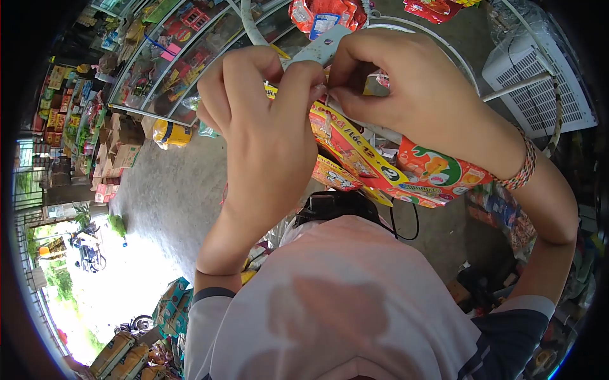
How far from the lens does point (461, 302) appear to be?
91.1 centimetres

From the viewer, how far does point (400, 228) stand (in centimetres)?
129.9

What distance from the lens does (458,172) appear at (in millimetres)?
134

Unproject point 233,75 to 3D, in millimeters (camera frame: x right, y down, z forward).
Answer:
(-43, -63, 83)

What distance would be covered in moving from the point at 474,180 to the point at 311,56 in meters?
0.184

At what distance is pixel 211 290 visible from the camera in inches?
8.64

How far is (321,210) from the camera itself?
1.290 feet

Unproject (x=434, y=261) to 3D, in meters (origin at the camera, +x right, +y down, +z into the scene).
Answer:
(1.000, 0.560, 1.314)

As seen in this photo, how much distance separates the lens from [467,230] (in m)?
1.172

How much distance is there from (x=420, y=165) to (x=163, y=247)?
8.753ft

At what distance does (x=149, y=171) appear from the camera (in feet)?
5.673

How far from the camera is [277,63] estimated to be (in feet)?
0.336

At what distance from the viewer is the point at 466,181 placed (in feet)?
0.448

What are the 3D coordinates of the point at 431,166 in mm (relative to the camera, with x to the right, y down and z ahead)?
(101, -24, 144)
